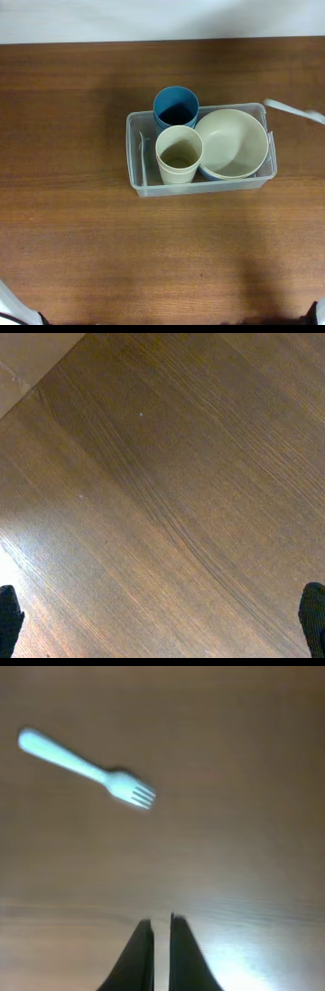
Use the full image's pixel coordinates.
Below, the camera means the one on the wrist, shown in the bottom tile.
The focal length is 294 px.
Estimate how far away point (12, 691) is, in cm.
31.5
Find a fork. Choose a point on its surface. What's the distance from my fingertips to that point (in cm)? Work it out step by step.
Where the fingertips would meet: pixel (152, 935), depth ≈ 9.5 cm
Fork: pixel (88, 769), depth ≈ 32.2 cm
Ahead = object depth - fingertip depth = 32.2 - 9.5 = 22.7 cm
Right of the fingertips ≈ -7.1 cm
Down from the fingertips ≈ -9.9 cm
Distance = √(ahead² + right² + down²) = √(22.7² + (-7.1)² + (-9.9)²) = 25.8 cm
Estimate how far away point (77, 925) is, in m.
0.34
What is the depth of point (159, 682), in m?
0.32
